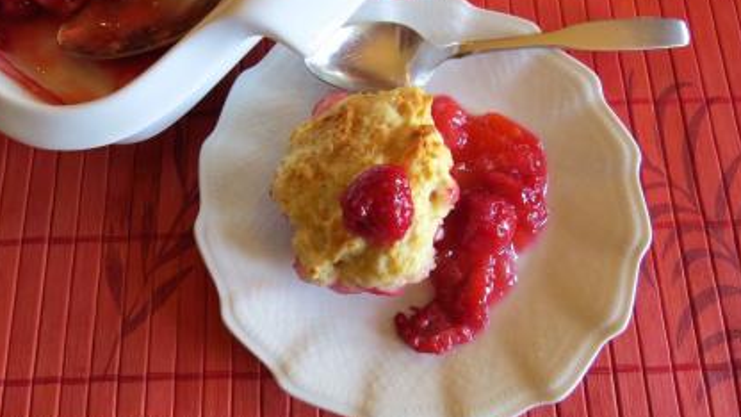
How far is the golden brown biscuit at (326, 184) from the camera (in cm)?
28.9
